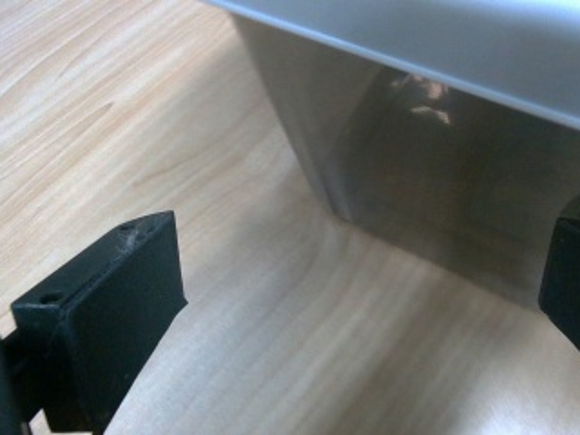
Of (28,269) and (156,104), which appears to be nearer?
(28,269)

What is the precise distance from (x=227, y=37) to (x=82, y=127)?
100 mm

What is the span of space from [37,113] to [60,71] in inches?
1.31

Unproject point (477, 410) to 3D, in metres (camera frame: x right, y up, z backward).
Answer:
(0.068, -0.070, -0.135)

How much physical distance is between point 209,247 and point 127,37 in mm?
165

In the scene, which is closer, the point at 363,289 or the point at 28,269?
the point at 363,289

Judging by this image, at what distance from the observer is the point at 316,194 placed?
0.600 feet

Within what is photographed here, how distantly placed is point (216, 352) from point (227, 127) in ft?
0.377

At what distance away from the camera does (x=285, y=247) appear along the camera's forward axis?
0.177 metres

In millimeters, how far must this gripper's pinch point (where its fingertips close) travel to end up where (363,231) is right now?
63

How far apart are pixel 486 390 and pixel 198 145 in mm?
173

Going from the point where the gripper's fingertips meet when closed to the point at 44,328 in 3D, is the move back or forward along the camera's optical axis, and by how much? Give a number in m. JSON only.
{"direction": "back", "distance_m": 0.050}

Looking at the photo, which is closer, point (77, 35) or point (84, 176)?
point (84, 176)

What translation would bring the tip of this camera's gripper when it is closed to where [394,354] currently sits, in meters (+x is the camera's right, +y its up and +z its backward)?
(0.021, -0.045, -0.037)

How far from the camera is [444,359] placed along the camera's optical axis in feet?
0.474

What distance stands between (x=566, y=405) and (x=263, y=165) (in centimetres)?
16.0

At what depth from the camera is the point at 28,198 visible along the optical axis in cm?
21.5

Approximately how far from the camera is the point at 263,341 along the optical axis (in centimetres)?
16.1

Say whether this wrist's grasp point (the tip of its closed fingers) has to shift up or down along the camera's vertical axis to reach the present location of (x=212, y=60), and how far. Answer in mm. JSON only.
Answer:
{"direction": "up", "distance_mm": 101}

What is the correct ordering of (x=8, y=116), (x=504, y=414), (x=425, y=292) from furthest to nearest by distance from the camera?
(x=8, y=116), (x=425, y=292), (x=504, y=414)

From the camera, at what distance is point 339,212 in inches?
6.91

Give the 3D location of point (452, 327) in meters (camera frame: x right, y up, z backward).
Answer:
(0.064, -0.043, -0.149)

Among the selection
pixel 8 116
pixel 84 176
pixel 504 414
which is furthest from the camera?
pixel 8 116

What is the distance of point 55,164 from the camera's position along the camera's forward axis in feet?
0.731

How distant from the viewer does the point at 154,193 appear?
0.203m

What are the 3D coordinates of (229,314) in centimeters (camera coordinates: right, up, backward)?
(-2.5, -4.1, -16.8)

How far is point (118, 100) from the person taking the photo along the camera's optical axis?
0.776 feet
